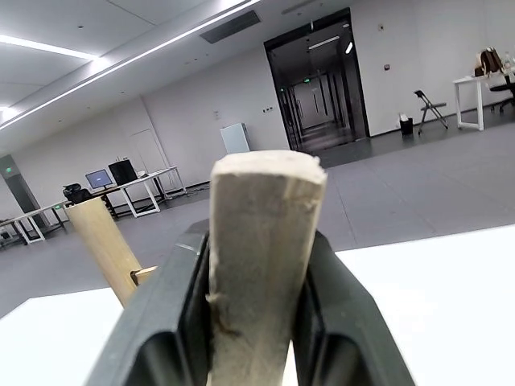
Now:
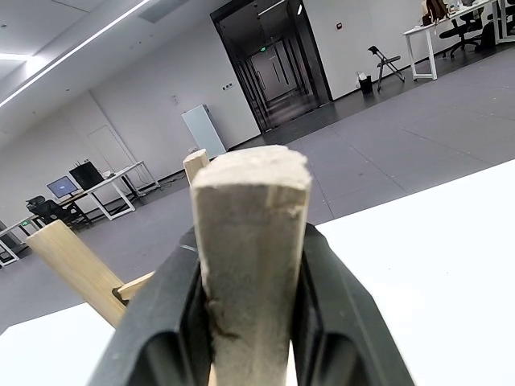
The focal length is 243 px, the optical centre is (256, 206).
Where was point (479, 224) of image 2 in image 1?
out of view
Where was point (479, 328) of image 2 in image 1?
out of view
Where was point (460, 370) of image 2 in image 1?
out of view
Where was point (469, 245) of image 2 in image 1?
out of view
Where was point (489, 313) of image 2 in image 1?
out of view
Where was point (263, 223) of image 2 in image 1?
moved
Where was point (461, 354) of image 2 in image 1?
out of view
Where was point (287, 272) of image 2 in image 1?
on the gripper
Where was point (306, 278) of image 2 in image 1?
on the gripper
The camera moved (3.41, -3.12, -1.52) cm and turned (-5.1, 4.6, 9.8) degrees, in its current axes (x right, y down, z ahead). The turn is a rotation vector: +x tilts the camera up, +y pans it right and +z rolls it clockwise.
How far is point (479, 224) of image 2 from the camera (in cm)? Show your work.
Match in image 1: out of view, so can't triangulate
Estimated depth ≈ 30.3 cm
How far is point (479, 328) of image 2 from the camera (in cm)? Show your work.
Match in image 1: out of view, so can't triangulate
Estimated depth ≈ 21.1 cm
